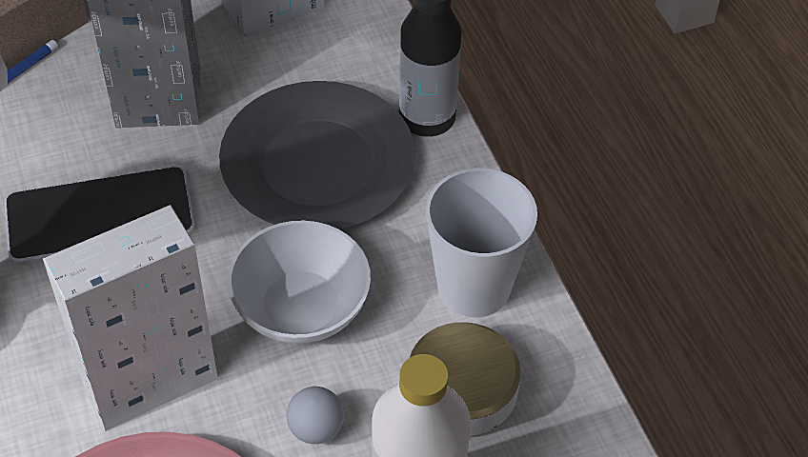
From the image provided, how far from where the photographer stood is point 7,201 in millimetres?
1198

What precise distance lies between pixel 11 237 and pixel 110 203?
84 mm

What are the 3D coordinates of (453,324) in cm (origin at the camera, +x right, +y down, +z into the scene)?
(3.8, 7.3, 110.2)

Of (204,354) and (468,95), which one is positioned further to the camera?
(468,95)

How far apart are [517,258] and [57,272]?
13.49 inches

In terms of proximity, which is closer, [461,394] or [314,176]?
[461,394]

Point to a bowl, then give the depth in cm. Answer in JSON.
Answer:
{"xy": [298, 281], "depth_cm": 116.0}

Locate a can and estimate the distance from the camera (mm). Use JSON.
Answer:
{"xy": [476, 370], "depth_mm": 1076}

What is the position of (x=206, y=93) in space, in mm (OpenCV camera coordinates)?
(-177, -121, 1285)

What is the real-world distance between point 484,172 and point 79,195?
0.35 meters

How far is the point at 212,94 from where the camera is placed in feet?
4.21

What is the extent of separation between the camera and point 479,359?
1082 millimetres

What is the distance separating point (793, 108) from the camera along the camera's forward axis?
2459 mm

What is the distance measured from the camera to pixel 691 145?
7.892 ft

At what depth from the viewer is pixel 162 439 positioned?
1.05 meters

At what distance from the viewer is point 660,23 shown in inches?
101.41

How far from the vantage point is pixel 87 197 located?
1202 mm

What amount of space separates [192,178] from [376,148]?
160mm
